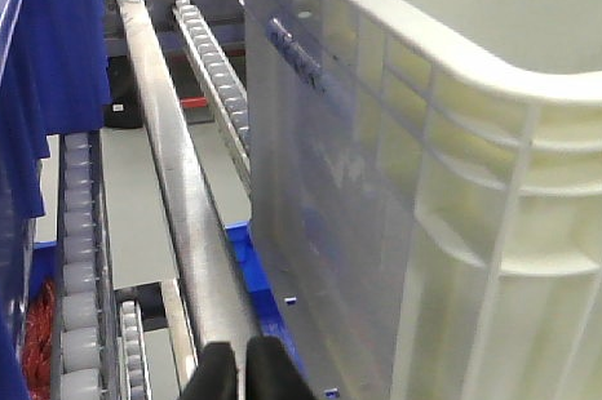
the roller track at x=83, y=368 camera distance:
38.7 cm
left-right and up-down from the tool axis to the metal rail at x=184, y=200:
Left 3.3 cm, down 7.3 cm
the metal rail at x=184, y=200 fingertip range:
31.7 cm
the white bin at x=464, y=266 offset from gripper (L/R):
Right 6.9 cm
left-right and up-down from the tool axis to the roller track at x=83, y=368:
Left 9.2 cm, down 15.2 cm
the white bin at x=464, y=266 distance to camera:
19.5 cm
